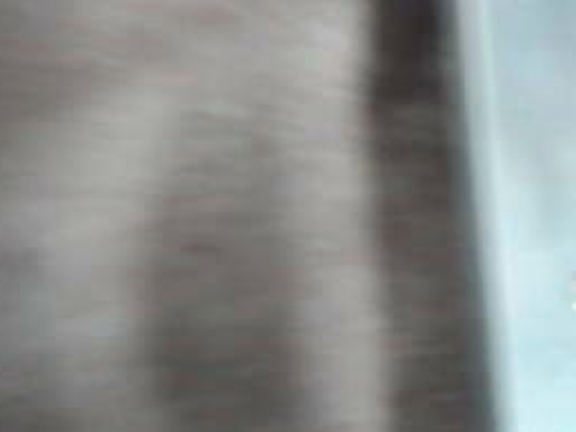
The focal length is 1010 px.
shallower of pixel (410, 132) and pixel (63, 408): Pixel (63, 408).
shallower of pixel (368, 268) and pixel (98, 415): Pixel (98, 415).
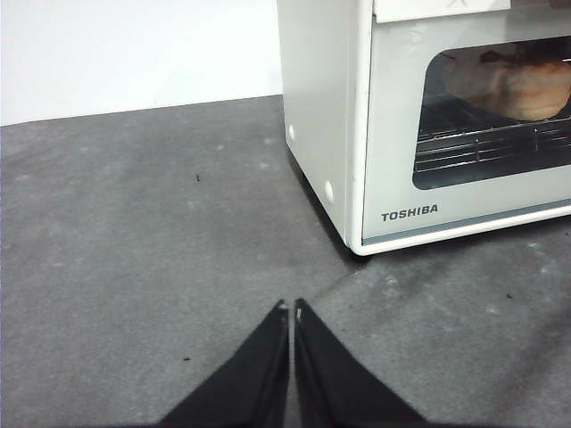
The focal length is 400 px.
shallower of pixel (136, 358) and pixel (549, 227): Pixel (136, 358).
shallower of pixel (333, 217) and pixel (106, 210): Pixel (333, 217).
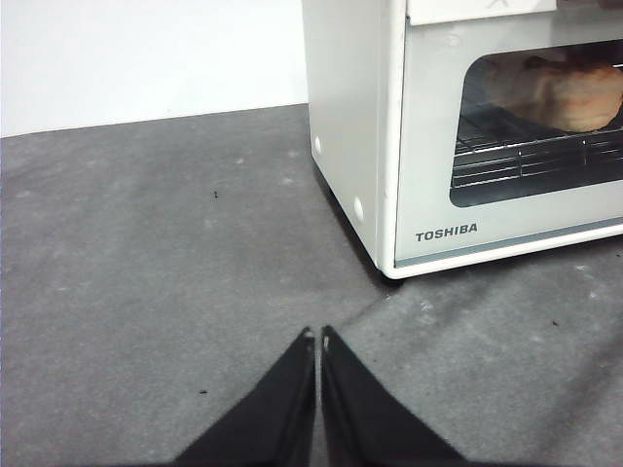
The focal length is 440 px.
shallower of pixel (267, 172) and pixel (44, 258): Pixel (44, 258).
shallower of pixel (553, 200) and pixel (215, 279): Pixel (553, 200).
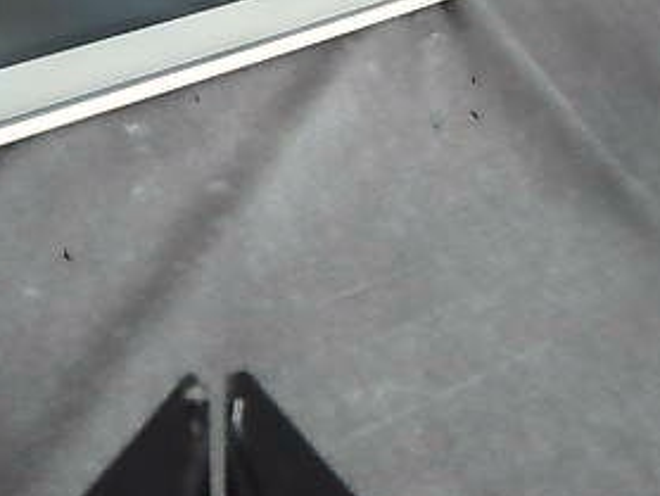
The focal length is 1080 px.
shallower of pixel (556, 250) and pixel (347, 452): Pixel (347, 452).
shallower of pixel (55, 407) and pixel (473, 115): Pixel (55, 407).
